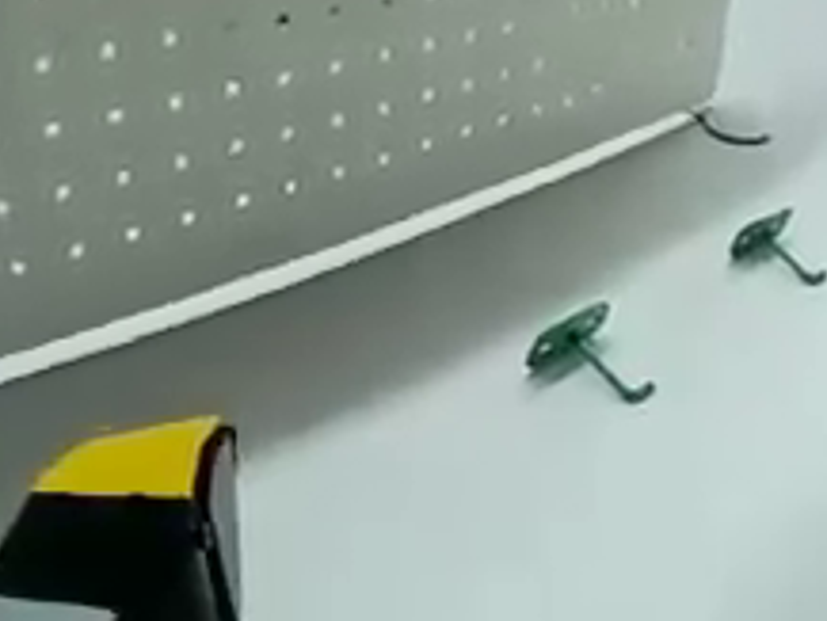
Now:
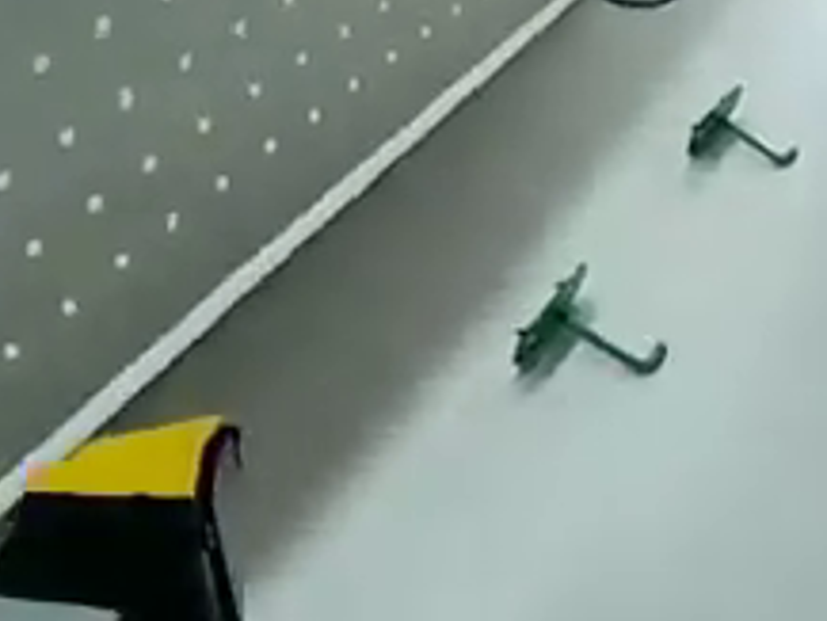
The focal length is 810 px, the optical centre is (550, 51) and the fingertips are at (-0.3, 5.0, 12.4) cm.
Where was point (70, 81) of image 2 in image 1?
[188, 62]
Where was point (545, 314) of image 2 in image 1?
[561, 330]
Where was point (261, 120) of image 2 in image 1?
[335, 147]
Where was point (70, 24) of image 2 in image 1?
[199, 20]
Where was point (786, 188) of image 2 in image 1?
[810, 301]
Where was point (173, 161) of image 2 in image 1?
[255, 154]
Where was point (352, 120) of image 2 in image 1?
[417, 173]
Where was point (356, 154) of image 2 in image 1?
[416, 204]
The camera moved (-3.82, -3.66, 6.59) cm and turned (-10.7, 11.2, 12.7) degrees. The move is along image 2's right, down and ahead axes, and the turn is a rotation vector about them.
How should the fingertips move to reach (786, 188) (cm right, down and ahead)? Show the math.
Match in image 1: (810, 301)
Lens distortion: too large to triangulate
Depth ≈ 34.1 cm
Right of the camera ≈ 10.4 cm
Down from the camera ≈ 6.0 cm
From the fingertips = (right, down, depth) - fingertips = (10.4, 6.0, 34.1) - (-0.3, 5.0, 12.4) = (10.7, 1.0, 21.7) cm
Between the fingers? no
